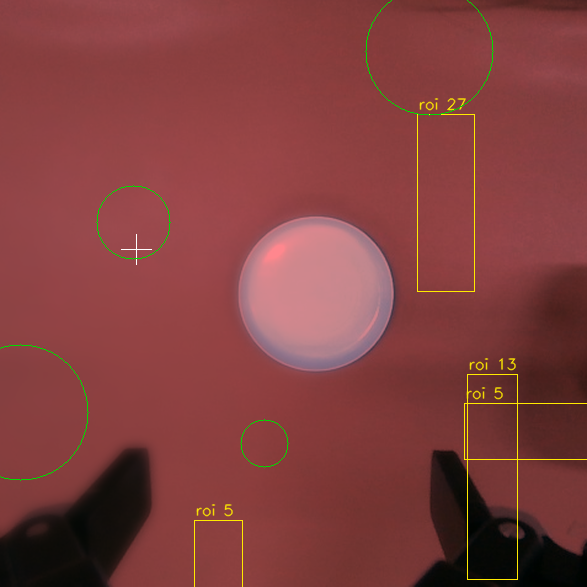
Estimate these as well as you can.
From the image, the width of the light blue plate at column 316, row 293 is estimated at 0.19 metres.
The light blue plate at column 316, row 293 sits 0.58 metres from the camera.
